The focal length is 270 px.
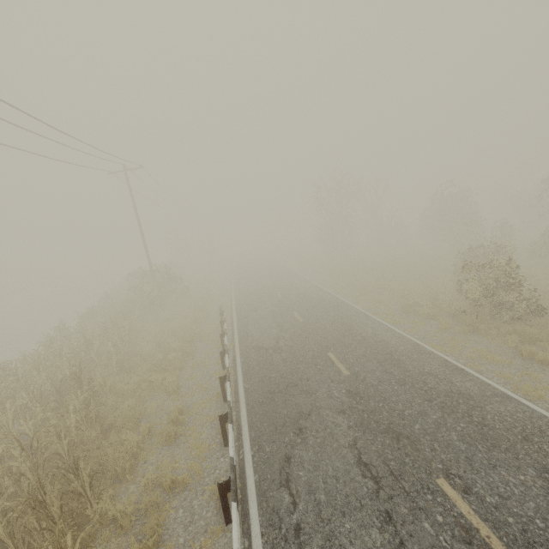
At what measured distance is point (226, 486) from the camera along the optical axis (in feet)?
17.2

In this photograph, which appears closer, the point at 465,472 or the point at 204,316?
the point at 465,472

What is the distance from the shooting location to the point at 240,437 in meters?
7.44

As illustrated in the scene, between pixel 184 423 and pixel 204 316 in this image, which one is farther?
pixel 204 316

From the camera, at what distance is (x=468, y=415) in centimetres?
687

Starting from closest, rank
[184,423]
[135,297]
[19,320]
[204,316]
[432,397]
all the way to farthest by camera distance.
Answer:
[432,397], [184,423], [204,316], [135,297], [19,320]

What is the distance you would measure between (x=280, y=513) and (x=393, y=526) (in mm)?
2010

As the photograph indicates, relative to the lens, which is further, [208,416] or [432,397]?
[208,416]

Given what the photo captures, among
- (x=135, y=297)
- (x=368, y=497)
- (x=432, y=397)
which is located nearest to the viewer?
(x=368, y=497)

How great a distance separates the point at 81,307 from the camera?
3212cm

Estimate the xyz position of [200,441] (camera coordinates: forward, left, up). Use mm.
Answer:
(7598, 2054, -4618)

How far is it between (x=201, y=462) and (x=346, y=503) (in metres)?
3.69

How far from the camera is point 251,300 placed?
2119 cm

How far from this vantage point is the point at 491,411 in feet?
22.7

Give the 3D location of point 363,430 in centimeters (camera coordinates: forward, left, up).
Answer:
(686, -222, -389)

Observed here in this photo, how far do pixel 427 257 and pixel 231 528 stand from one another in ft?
95.0

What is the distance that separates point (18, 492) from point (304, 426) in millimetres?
6718

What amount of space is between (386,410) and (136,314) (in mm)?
16898

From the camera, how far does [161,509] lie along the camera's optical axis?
5852 millimetres

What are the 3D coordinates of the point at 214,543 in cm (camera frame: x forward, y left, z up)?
(510, 112, -499)

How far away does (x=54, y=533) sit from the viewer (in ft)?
16.7

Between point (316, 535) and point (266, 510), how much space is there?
1065 mm

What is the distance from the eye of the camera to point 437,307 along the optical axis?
14945 millimetres
